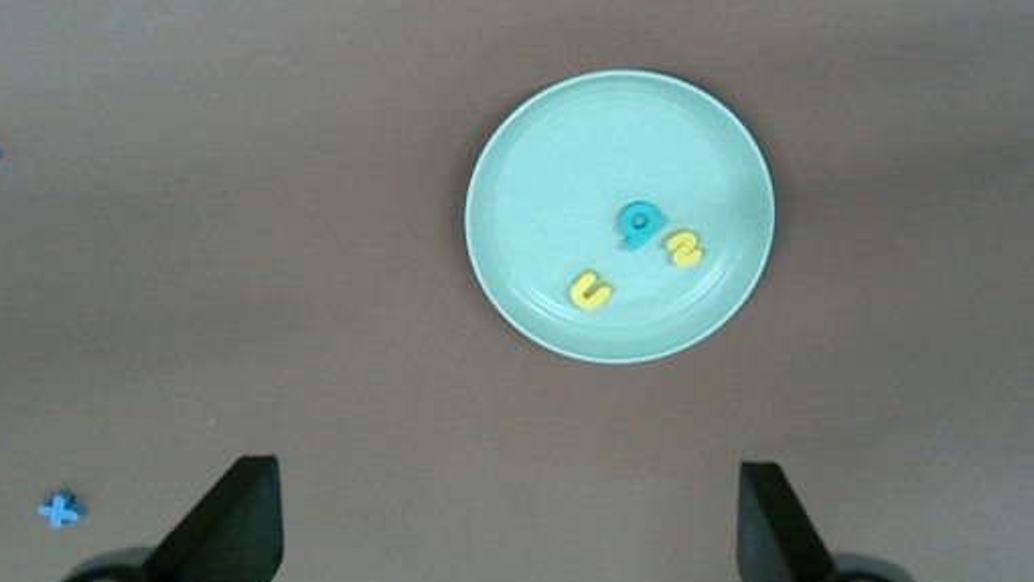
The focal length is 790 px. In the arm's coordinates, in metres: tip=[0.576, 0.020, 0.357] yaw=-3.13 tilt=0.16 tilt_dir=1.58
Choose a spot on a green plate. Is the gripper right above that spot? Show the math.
Green plate: pixel (544, 179)
Where the gripper would land: (546, 138)
Offset right in the picture: about -0.001 m
Offset up in the picture: about -0.027 m
Picture right, in the arm's axes = (cos(yaw), sin(yaw)) = (cos(-3.13), sin(-3.13)) = (-1.000, -0.012)
Picture up, in the arm's axes = (-sin(yaw), cos(yaw)) = (0.012, -1.000)
Move = offset right * picture right + offset up * picture up = -0.001 * (-1.000, -0.012) + (-0.027) * (0.012, -1.000) = (0.001, 0.027) m
Goal = tip + move = (0.576, 0.020) + (0.001, 0.027) = (0.577, 0.047) m
Length of the move = sqrt(0.001^2 + 0.027^2) = 0.027 m
Lined up (within 0.02 m)? 0.027 >= 0.02, so no
